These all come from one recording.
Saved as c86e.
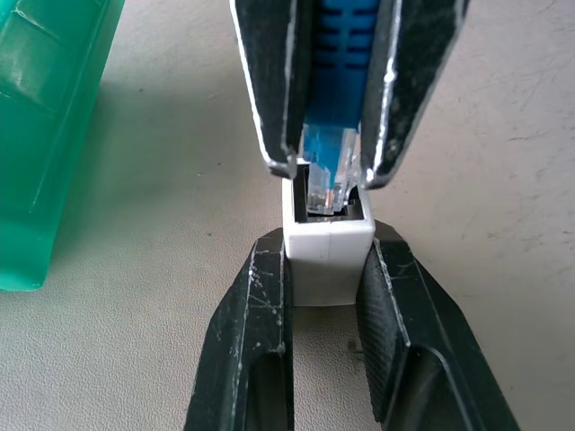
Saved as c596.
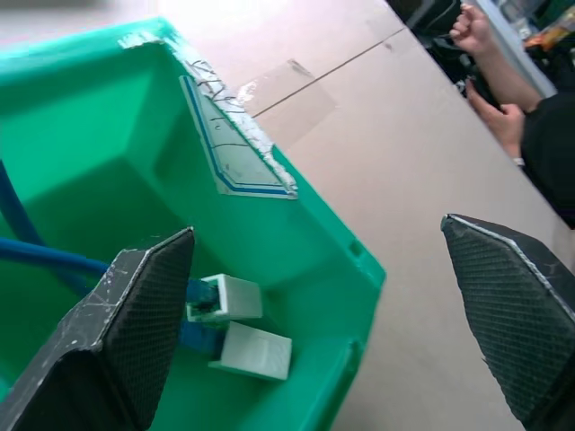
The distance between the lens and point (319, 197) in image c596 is 16 cm.
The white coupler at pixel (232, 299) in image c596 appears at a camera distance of 17 cm.
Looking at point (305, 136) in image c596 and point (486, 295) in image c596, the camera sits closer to point (486, 295) in image c596.
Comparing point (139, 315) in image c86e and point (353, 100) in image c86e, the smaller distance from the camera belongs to point (353, 100) in image c86e.
